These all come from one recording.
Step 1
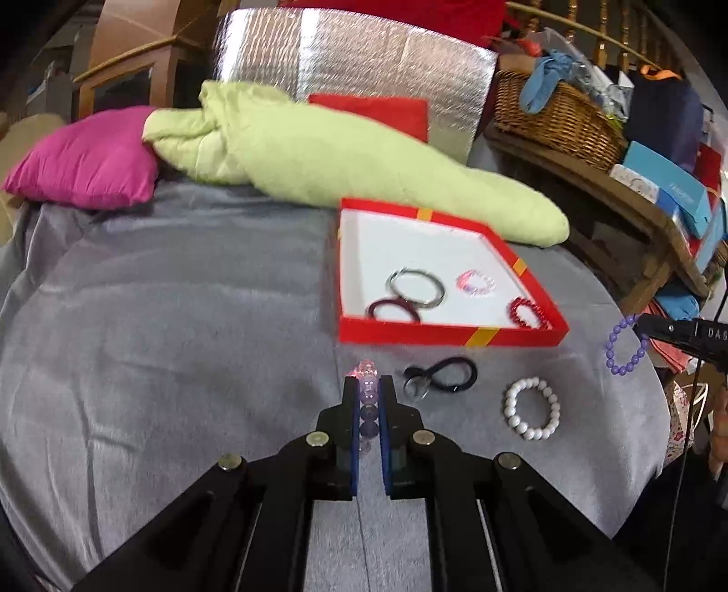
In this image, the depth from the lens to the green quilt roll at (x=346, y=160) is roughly 38.1 cm.
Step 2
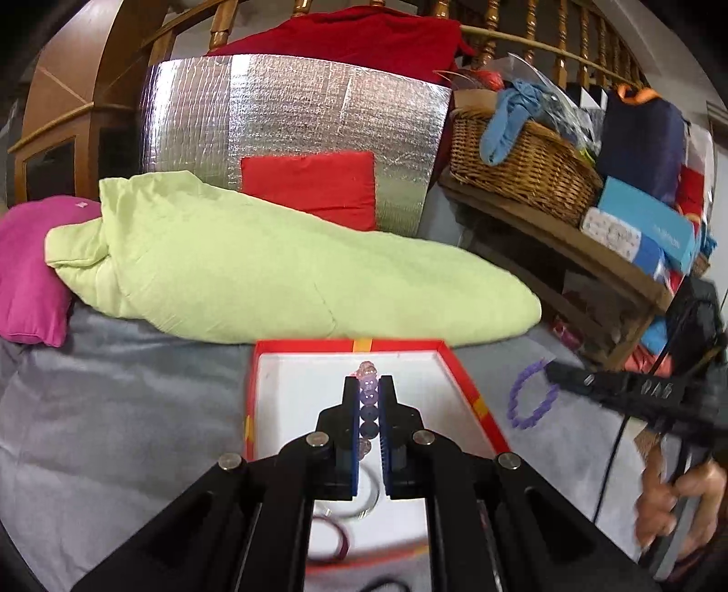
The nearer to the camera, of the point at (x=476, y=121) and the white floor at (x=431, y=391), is the white floor at (x=431, y=391).
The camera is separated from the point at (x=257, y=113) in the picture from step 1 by 34.6 cm.
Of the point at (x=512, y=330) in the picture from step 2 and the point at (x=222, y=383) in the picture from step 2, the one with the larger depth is the point at (x=512, y=330) in the picture from step 2.
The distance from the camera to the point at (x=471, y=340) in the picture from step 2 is 43.4 cm.
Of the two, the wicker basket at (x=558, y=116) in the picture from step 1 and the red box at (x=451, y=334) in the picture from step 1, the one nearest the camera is the red box.
